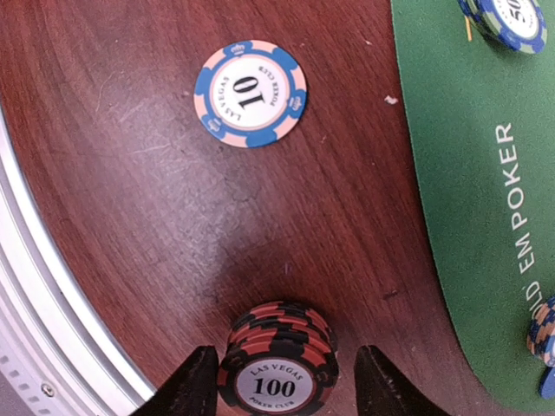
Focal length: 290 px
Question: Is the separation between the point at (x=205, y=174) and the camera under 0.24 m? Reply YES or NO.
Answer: YES

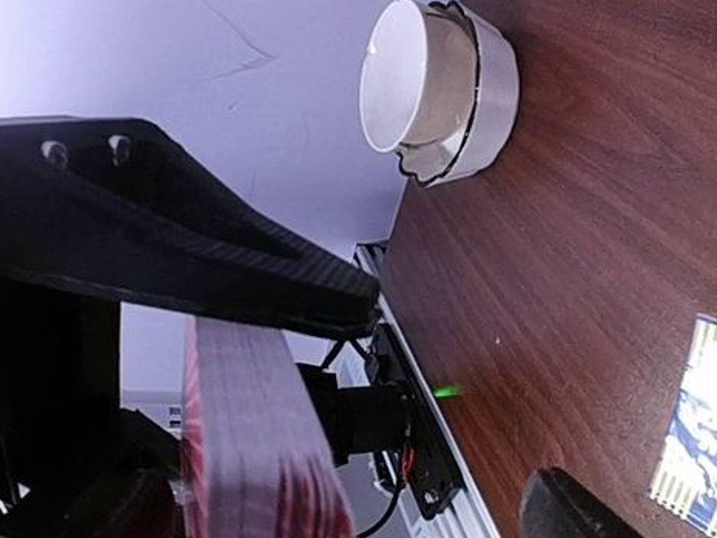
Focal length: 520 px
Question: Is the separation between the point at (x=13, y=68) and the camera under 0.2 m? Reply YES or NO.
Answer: NO

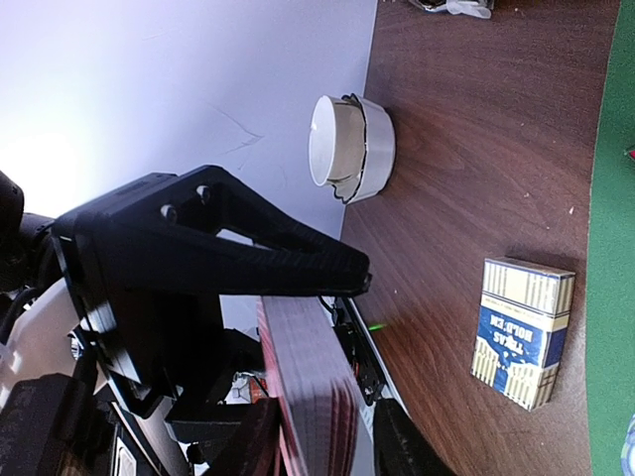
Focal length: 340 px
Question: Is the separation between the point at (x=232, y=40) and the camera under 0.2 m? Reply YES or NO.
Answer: NO

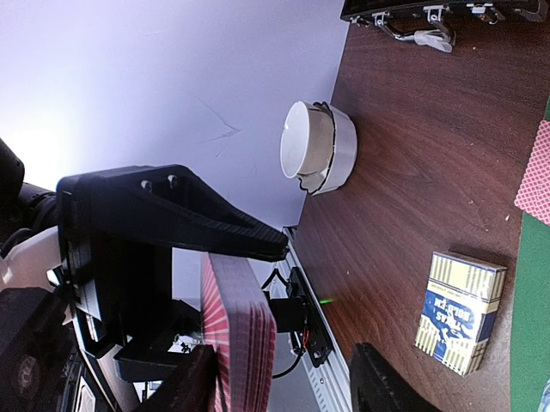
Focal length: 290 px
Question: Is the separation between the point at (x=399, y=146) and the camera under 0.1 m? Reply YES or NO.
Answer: NO

